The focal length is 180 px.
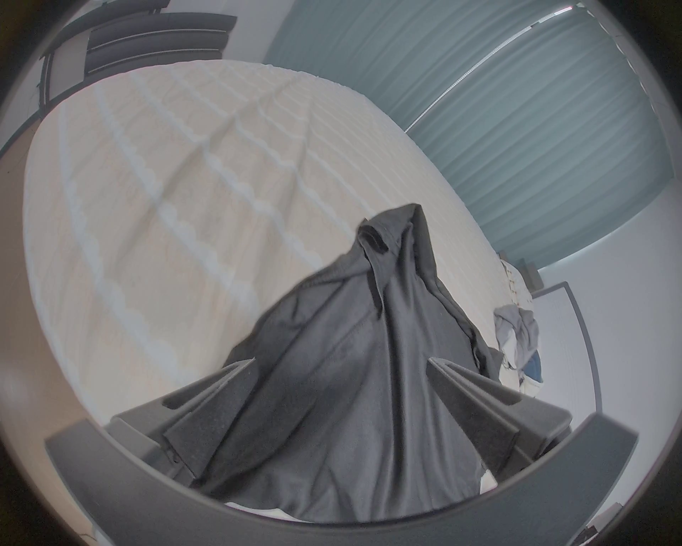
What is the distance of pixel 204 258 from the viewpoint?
5.01 inches

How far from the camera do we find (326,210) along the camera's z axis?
226 millimetres

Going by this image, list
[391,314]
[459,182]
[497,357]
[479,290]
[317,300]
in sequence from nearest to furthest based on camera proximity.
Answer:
[317,300], [391,314], [497,357], [479,290], [459,182]

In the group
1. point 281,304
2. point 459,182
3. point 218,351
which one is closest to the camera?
point 218,351

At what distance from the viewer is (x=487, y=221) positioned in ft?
4.14

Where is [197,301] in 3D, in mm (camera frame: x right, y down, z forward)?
(-106, 21, 114)

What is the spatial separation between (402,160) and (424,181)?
0.12 metres

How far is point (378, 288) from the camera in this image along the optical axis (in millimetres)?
215

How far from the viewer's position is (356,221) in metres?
0.25

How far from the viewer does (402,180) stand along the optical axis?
447mm

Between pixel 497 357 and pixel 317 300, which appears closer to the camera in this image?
pixel 317 300

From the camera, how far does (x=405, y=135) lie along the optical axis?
34.60 inches

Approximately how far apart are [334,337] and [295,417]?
0.243 ft

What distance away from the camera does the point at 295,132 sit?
0.26m

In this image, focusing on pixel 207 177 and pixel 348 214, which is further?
pixel 348 214

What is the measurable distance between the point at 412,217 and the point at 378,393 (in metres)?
0.24

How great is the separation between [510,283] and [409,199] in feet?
3.79

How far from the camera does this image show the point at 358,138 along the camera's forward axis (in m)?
0.40

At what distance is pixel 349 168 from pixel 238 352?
32.3 cm

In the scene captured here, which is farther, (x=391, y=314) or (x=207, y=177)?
(x=391, y=314)

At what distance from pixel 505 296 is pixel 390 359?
99.0 cm

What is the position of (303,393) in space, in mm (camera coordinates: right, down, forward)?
(-29, 94, 126)

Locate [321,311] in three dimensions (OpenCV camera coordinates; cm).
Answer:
(-1.7, 3.5, 16.2)
